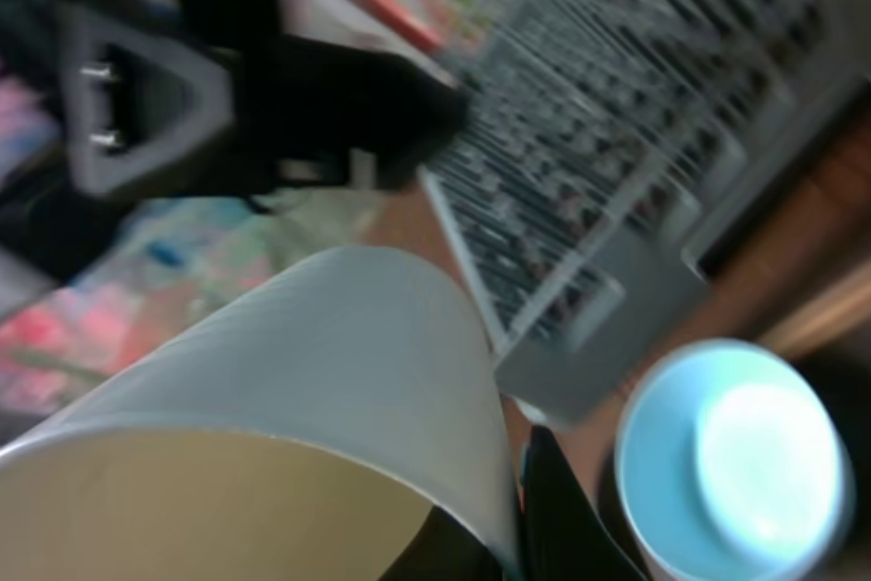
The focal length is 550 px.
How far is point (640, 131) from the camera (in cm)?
46.8
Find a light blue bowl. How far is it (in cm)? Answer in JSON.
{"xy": [716, 365], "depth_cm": 30.5}
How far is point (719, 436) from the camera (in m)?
0.323
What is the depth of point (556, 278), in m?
0.343
